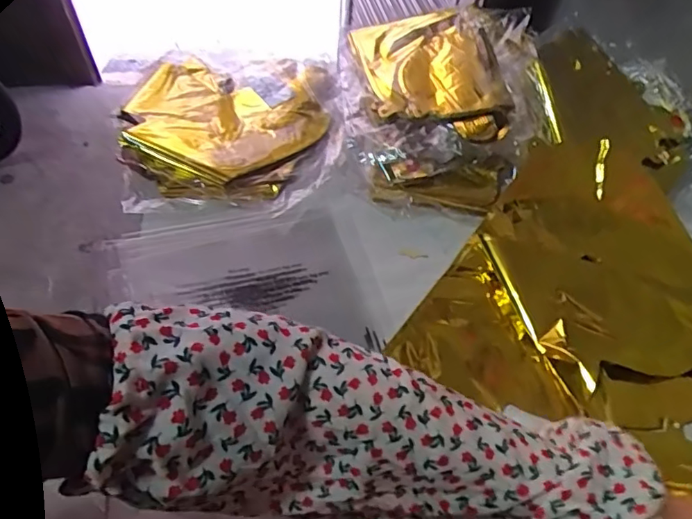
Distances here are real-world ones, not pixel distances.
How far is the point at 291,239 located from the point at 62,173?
1.356 meters

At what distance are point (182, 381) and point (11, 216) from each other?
1464mm

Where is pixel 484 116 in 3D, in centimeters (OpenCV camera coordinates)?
(14.0, -14.4, 54.2)

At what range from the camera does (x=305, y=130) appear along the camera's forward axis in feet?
1.946

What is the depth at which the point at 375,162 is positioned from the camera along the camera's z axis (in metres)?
0.540

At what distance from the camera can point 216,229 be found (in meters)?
0.520

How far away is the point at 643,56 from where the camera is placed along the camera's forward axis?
0.664 meters

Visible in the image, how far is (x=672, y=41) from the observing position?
63.2 centimetres

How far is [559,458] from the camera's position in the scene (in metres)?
0.325

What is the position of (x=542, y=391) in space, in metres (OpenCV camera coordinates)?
(0.169, 0.114, 0.460)

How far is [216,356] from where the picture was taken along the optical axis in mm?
274

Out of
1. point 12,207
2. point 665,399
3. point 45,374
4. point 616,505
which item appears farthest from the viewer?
point 12,207

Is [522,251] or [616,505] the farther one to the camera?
[522,251]

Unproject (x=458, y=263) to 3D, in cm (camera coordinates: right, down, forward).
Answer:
(11.0, 0.4, 52.4)

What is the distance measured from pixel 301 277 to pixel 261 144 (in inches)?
6.24

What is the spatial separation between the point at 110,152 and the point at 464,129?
1.337 m

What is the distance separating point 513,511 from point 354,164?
13.76 inches

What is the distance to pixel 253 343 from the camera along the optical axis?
290 mm

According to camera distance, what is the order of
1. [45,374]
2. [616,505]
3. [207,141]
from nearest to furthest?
[45,374], [616,505], [207,141]

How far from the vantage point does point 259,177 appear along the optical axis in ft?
1.782

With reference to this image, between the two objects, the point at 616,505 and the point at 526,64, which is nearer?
the point at 616,505

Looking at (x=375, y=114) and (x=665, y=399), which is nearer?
(x=665, y=399)

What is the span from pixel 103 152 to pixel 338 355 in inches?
59.47
